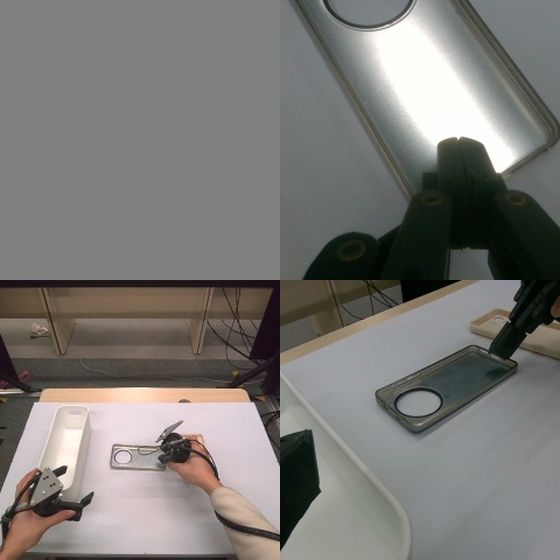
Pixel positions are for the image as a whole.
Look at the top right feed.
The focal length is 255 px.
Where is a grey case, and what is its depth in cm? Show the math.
Location: (433, 70)
Edges: (358, 112), (492, 34)
Span in pixels = √((492 - 358)² + (112 - 34)²) = 155 px
Real span ≈ 8.5 cm
Distance from the camera = focal length · real span / span in pixels = 255 · 8.5 / 155 = 14.0 cm
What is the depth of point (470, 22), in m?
0.143
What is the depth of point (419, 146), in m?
0.128
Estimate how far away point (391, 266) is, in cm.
4.8
